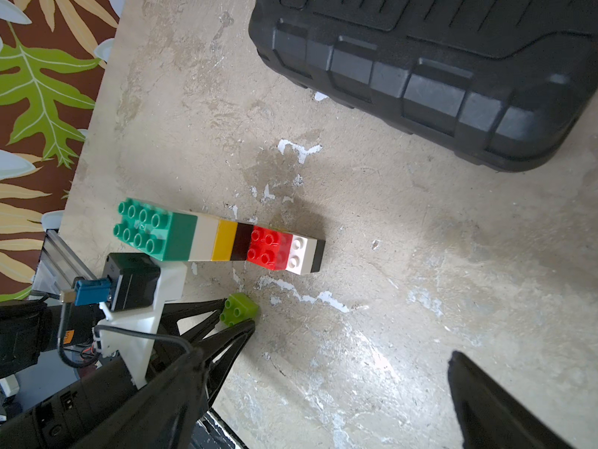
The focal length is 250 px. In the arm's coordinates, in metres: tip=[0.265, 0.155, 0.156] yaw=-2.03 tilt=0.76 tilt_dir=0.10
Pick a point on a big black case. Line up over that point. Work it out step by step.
Big black case: pixel (448, 70)
Going straight down, the gripper lands at: (395, 310)
Gap right in the picture ~ 0.052 m
Gap up in the picture ~ 0.145 m
Picture right, in the arm's axes = (cos(yaw), sin(yaw)) = (cos(-2.03), sin(-2.03)) = (-0.443, -0.896)
Picture up, in the arm's axes = (-sin(yaw), cos(yaw)) = (0.896, -0.443)
Move = gap right * picture right + gap up * picture up = 0.052 * (-0.443, -0.896) + 0.145 * (0.896, -0.443) = (0.107, -0.111) m
New position = tip + move = (0.265, 0.155) + (0.107, -0.111) = (0.372, 0.044) m
Distance to move = sqrt(0.107**2 + (-0.111)**2) = 0.154 m
Lined up already (within 0.02 m)? 0.154 >= 0.02, so no
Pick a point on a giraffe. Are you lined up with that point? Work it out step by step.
Giraffe: pixel (219, 240)
Going straight down, the gripper lands at: (395, 310)
Gap right in the picture ~ -0.118 m
Gap up in the picture ~ 0.053 m
Picture right, in the arm's axes = (cos(yaw), sin(yaw)) = (cos(-2.03), sin(-2.03)) = (-0.443, -0.896)
Picture up, in the arm's axes = (-sin(yaw), cos(yaw)) = (0.896, -0.443)
Move = gap right * picture right + gap up * picture up = -0.118 * (-0.443, -0.896) + 0.053 * (0.896, -0.443) = (0.100, 0.082) m
New position = tip + move = (0.265, 0.155) + (0.100, 0.082) = (0.365, 0.237) m
Distance to move = sqrt(0.100**2 + 0.082**2) = 0.129 m
Lined up (within 0.02 m)? 0.129 >= 0.02, so no
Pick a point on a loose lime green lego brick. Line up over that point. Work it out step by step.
Loose lime green lego brick: pixel (239, 307)
Going straight down, the gripper lands at: (395, 310)
Gap right in the picture ~ -0.169 m
Gap up in the picture ~ -0.008 m
Picture right, in the arm's axes = (cos(yaw), sin(yaw)) = (cos(-2.03), sin(-2.03)) = (-0.443, -0.896)
Picture up, in the arm's axes = (-sin(yaw), cos(yaw)) = (0.896, -0.443)
Move = gap right * picture right + gap up * picture up = -0.169 * (-0.443, -0.896) + (-0.008) * (0.896, -0.443) = (0.068, 0.155) m
New position = tip + move = (0.265, 0.155) + (0.068, 0.155) = (0.333, 0.310) m
Distance to move = sqrt(0.068**2 + 0.155**2) = 0.169 m
Lined up already (within 0.02 m)? 0.169 >= 0.02, so no
